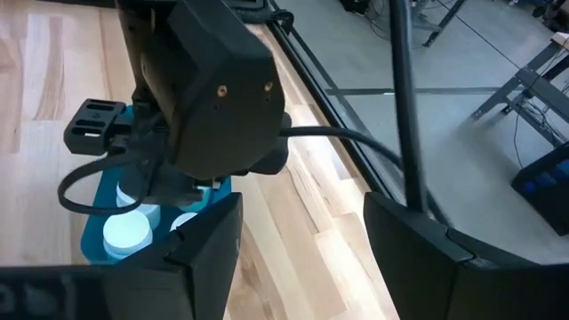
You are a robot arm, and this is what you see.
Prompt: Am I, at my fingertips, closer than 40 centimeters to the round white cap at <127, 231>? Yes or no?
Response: yes

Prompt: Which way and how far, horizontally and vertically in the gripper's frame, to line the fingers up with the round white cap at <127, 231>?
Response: left: 14.3 centimeters, then down: 8.9 centimeters

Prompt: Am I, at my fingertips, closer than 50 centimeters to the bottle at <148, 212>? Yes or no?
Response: yes

